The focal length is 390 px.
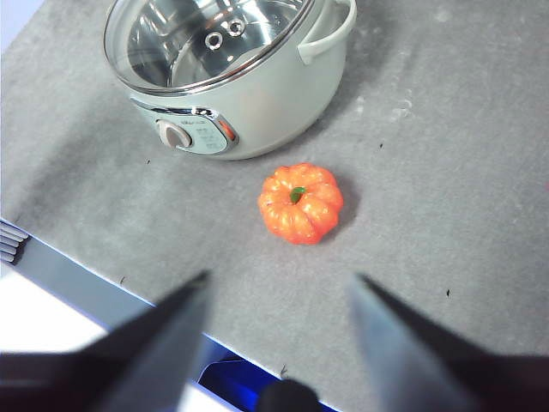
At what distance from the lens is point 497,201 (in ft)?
1.164

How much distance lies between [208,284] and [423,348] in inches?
14.21

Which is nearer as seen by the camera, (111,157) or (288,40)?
(288,40)

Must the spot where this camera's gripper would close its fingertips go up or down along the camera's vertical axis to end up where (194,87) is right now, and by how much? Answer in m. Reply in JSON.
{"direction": "up", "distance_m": 0.130}

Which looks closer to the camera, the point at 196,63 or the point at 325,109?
the point at 325,109

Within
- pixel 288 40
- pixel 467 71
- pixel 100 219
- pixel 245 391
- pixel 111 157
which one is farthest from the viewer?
pixel 111 157

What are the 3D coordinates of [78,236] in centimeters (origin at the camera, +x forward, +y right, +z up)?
(49.7, -25.9, -4.1)

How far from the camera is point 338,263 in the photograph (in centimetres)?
37.9

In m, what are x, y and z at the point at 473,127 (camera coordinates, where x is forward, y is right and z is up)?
(0.391, 0.193, 0.078)

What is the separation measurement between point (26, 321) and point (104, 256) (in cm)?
13.3

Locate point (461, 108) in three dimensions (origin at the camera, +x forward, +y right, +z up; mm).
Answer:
(403, 187, 100)

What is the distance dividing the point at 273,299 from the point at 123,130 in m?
0.341

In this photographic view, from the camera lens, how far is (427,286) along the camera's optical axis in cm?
34.4

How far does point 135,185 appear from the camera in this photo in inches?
19.80

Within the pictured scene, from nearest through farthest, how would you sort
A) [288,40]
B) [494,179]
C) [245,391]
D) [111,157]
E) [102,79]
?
1. [245,391]
2. [288,40]
3. [494,179]
4. [111,157]
5. [102,79]

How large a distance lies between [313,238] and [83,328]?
0.977ft

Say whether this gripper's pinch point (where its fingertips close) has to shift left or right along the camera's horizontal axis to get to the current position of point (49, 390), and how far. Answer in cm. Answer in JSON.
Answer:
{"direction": "left", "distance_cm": 3.1}

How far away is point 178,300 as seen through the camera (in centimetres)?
9.3

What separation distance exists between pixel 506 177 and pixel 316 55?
210mm

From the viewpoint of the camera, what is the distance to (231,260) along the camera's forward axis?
1.370 feet

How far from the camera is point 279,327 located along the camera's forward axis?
0.371m

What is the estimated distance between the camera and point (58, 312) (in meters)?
0.474

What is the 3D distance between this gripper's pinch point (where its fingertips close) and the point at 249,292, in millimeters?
272

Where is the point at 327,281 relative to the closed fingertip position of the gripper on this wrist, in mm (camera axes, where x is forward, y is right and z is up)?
(242, 45, -48)

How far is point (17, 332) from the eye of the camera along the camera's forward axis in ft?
1.575

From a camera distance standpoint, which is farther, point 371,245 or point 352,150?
point 352,150

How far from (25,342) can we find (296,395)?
497mm
